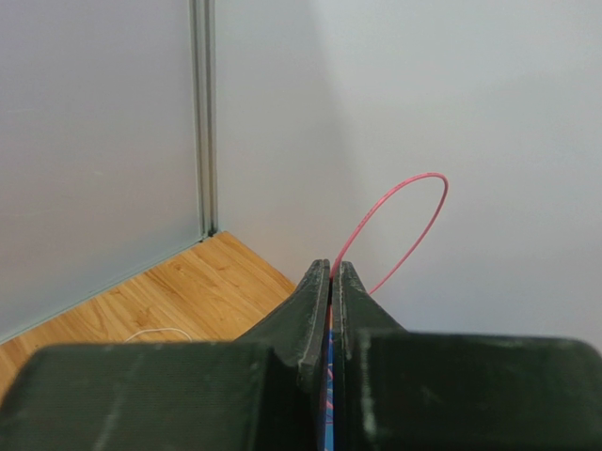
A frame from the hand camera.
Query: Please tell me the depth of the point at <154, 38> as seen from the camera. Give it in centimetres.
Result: Roughly 68.8 centimetres.
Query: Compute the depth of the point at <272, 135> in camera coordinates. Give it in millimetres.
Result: Roughly 728 millimetres from the viewpoint.
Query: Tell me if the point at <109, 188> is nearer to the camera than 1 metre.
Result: yes
